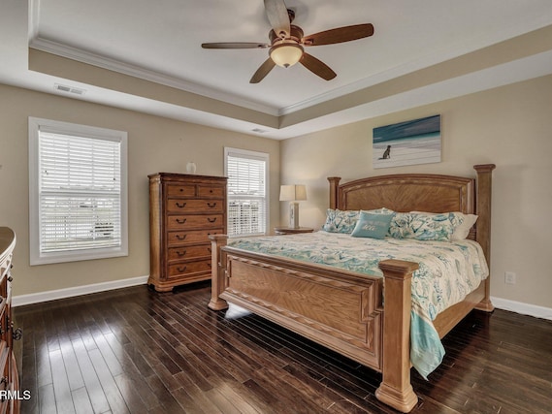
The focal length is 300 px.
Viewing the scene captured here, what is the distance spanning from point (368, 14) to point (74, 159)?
3627 millimetres

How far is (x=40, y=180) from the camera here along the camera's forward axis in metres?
3.35

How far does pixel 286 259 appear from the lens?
8.41 ft

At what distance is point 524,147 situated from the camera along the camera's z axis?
3.23 metres

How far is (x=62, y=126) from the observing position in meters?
3.48

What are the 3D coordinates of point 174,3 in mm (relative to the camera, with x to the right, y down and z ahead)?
(-824, -1639, 2346)

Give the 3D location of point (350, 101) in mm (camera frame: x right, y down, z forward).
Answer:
(1005, -1434, 4059)

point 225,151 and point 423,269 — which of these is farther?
point 225,151

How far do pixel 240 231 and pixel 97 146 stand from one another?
105 inches

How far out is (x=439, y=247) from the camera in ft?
9.15

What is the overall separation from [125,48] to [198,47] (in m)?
0.76

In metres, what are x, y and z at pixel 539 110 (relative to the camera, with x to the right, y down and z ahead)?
(2.69, -0.99, 3.14)

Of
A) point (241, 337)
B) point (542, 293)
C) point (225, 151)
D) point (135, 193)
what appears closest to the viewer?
point (241, 337)

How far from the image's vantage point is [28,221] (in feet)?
10.8

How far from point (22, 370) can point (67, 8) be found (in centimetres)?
280

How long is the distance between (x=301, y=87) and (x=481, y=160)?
7.80ft

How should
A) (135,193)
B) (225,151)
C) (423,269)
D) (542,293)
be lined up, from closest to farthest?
(423,269), (542,293), (135,193), (225,151)

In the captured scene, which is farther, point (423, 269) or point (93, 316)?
point (93, 316)

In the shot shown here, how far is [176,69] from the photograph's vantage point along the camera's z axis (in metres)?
3.48

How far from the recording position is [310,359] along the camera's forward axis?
225cm

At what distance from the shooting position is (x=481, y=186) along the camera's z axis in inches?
134

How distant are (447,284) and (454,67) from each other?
2.28 m

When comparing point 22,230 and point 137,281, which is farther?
point 137,281
